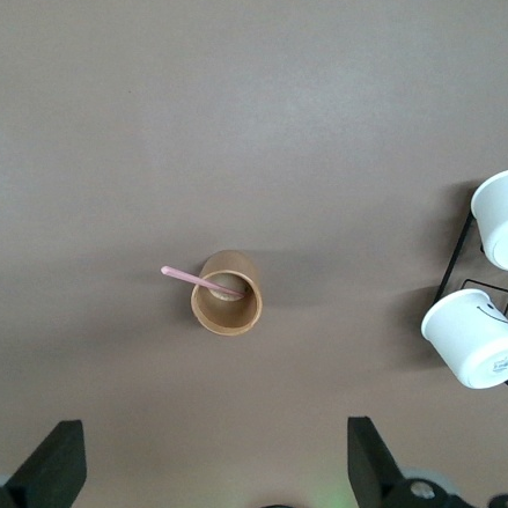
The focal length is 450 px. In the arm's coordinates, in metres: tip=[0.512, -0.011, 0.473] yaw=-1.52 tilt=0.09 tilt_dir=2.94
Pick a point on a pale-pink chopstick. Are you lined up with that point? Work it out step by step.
Pale-pink chopstick: pixel (197, 281)
Spot straight below the gripper: (242, 238)
Error right in the picture ≈ -0.054 m
Error up in the picture ≈ -0.038 m
Picture right, in the arm's axes = (cos(yaw), sin(yaw)) = (cos(-1.52), sin(-1.52)) = (0.051, -0.999)
Picture up, in the arm's axes = (-sin(yaw), cos(yaw)) = (0.999, 0.051)
Move = error right × picture right + error up × picture up = -0.054 × (0.051, -0.999) + (-0.038) × (0.999, 0.051) = (-0.041, 0.052) m
New position = tip + move = (0.512, -0.011) + (-0.041, 0.052) = (0.471, 0.041) m
Length of the move = √((-0.041)² + 0.052²) = 0.066 m
Lined up (within 0.02 m)? 0.066 ≥ 0.02, so no
